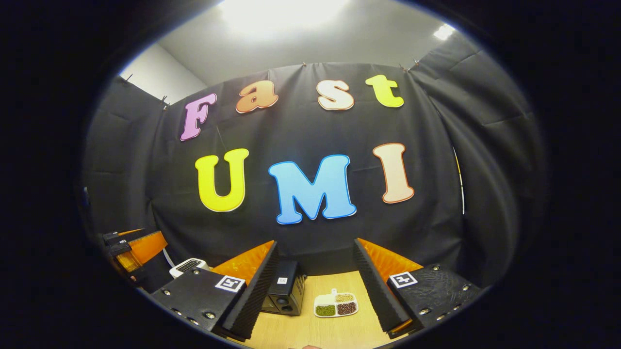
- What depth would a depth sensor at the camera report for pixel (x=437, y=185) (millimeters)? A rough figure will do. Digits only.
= 566
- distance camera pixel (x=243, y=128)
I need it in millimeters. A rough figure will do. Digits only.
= 617
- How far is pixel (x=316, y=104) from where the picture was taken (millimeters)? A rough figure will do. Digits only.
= 624
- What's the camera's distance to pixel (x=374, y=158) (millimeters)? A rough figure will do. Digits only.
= 609
